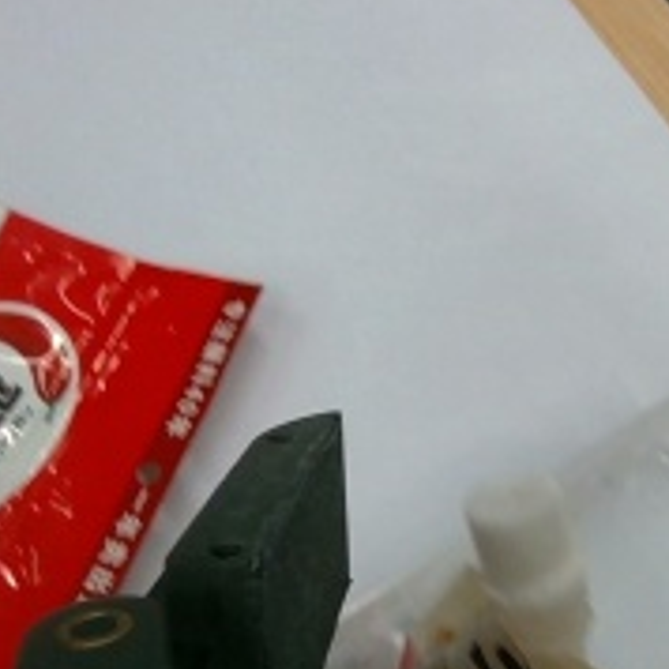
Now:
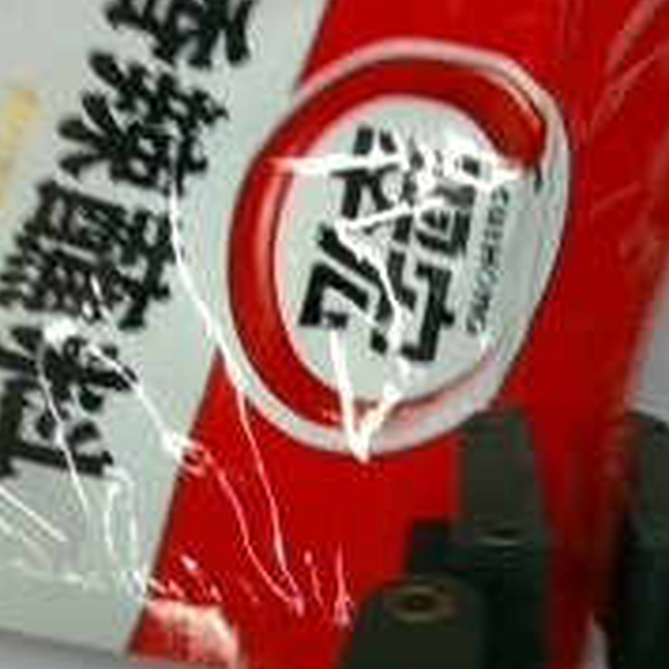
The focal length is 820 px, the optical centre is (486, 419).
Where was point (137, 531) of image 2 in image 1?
out of view
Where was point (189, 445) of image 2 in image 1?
out of view
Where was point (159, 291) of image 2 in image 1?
out of view
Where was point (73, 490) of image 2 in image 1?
out of view
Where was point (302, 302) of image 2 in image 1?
out of view
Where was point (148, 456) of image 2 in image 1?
out of view
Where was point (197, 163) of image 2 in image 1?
out of view
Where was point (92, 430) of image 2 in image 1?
out of view
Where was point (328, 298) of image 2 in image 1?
out of view
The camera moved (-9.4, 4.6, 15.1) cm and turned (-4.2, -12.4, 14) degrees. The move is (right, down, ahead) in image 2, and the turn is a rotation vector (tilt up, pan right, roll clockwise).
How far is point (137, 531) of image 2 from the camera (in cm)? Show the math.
In image 1: out of view, so can't triangulate
Estimated depth ~ 12.6 cm
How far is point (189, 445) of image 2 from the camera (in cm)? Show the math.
In image 1: out of view, so can't triangulate
Estimated depth ~ 13.2 cm
